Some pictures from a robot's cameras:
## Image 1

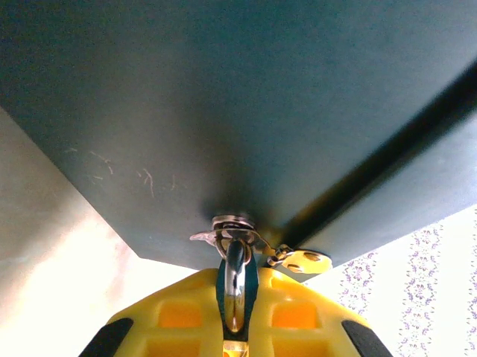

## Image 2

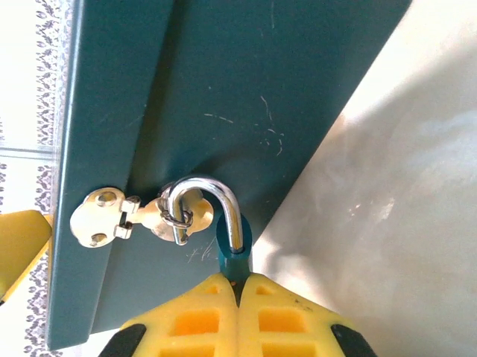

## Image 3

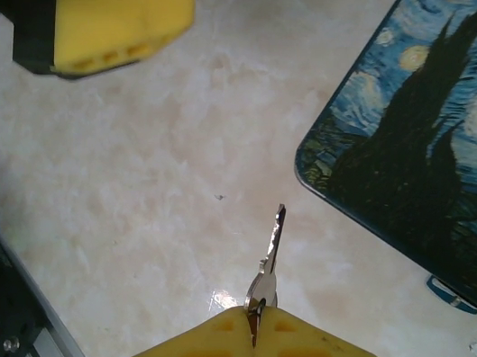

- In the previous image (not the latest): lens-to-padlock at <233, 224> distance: 8 centimeters
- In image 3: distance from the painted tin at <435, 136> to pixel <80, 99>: 34 centimeters
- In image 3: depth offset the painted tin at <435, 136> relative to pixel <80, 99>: -23 centimeters
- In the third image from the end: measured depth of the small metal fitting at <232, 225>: 8 centimeters
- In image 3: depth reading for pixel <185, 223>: 27 centimeters
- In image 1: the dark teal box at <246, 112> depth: 4 centimeters
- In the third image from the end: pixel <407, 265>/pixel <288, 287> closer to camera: pixel <288, 287>
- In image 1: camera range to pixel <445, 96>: 4 centimeters
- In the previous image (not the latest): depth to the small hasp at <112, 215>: 8 centimeters
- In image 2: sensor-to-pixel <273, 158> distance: 9 centimeters
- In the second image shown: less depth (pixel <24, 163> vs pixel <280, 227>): pixel <280, 227>
